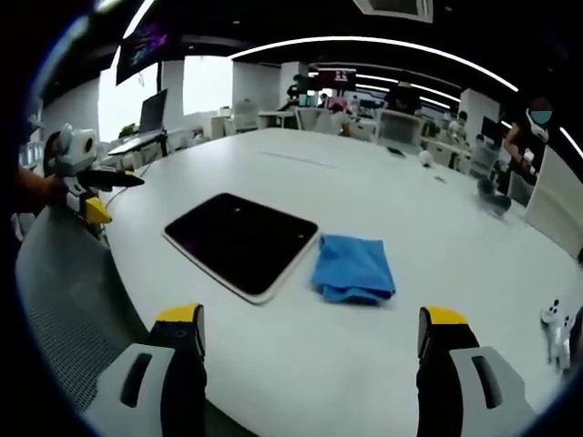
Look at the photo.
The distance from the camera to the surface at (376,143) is 1.728 m.
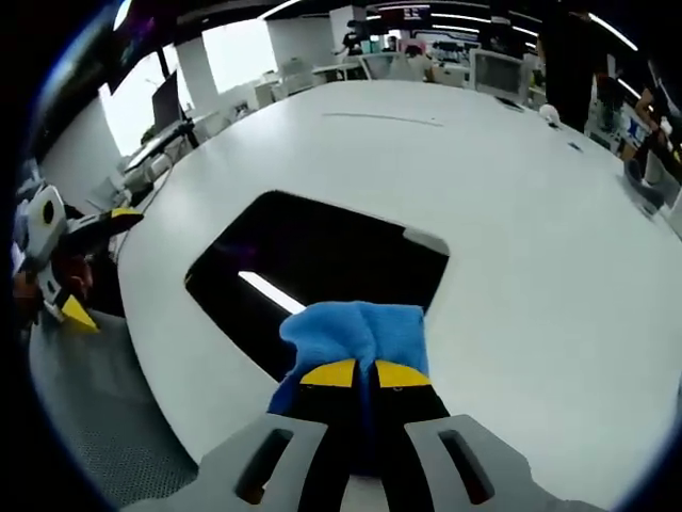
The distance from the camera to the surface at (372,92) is 0.624 m.
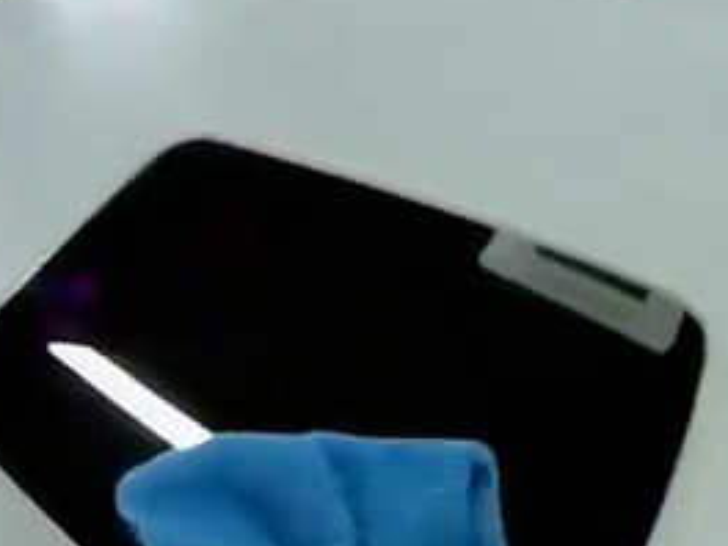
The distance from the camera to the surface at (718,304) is 0.179 m.
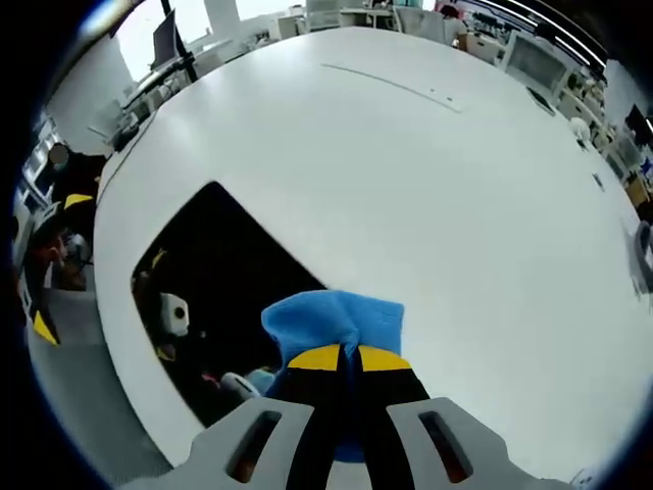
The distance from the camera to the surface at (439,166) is 0.194 m.
